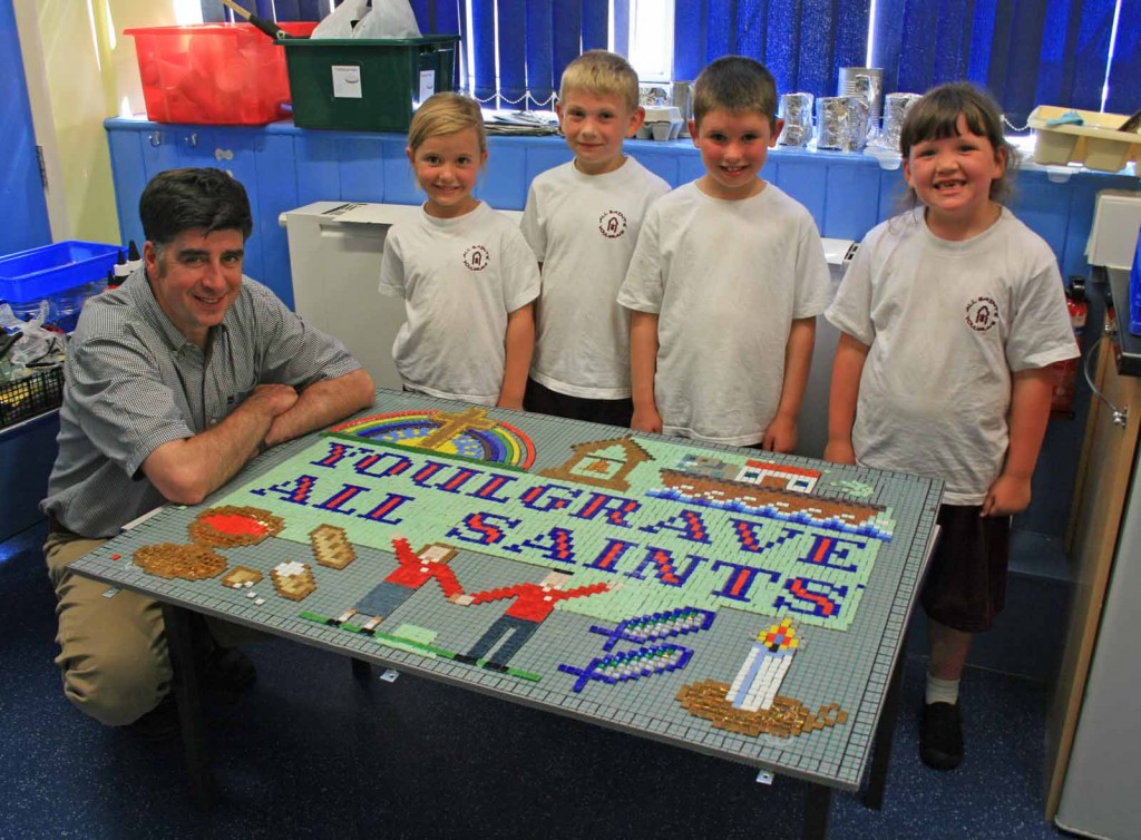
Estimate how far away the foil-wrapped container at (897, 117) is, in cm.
264.5
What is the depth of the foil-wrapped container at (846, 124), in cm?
267.0
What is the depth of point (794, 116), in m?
2.75
